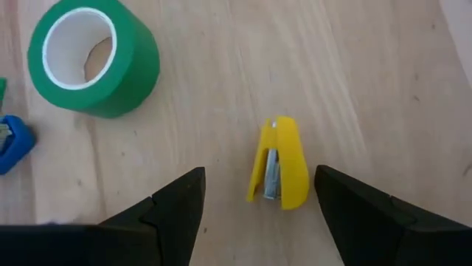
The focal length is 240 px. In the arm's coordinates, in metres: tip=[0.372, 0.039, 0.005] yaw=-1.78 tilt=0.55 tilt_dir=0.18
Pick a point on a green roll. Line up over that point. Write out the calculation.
Green roll: pixel (79, 22)
Going straight down, the gripper lands at: (260, 175)
Offset right in the image: about -0.092 m
Offset up in the image: about 0.079 m
Image right, in the arm's axes = (cos(yaw), sin(yaw)) = (cos(-1.78), sin(-1.78)) = (-0.208, -0.978)
Image up, in the arm's axes = (-sin(yaw), cos(yaw)) = (0.978, -0.208)
Move = offset right * image right + offset up * image up = -0.092 * (-0.208, -0.978) + 0.079 * (0.978, -0.208) = (0.096, 0.074) m
Target = tip + move = (0.372, 0.039) + (0.096, 0.074) = (0.468, 0.113) m
Length of the move = sqrt(0.096^2 + 0.074^2) = 0.121 m
Lined up to begin with (within 0.02 m)? 0.121 >= 0.02, so no
